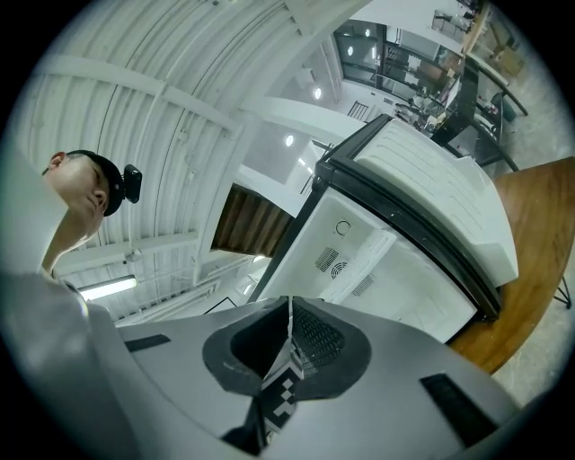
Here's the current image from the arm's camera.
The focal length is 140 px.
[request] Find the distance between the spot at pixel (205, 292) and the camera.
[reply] about 95.3 inches
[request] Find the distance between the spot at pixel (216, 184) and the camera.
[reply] about 59.9 inches
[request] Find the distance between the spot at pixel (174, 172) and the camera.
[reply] about 46.5 inches
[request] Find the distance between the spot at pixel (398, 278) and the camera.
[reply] about 13.4 inches
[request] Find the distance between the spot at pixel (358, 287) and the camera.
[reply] about 15.8 inches
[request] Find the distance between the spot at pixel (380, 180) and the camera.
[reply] about 5.9 inches
